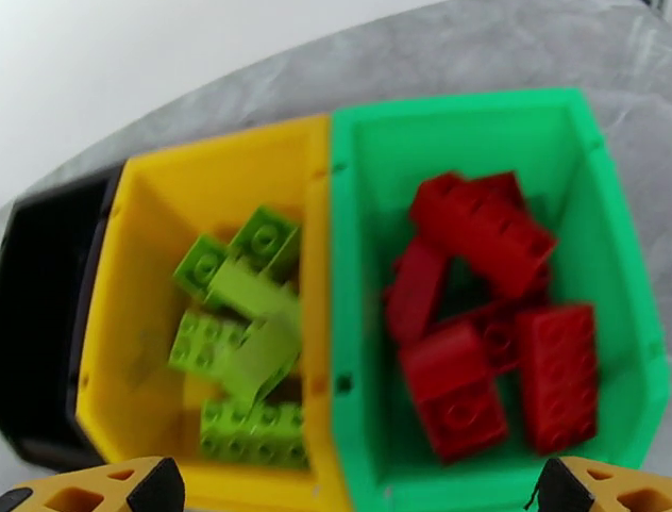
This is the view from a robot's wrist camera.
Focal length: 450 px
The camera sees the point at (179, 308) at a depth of 25 centimeters.
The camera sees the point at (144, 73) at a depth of 34 centimeters.
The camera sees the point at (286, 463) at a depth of 19 centimeters.
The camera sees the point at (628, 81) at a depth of 26 centimeters.
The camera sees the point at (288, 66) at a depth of 34 centimeters.
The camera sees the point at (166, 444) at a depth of 21 centimeters.
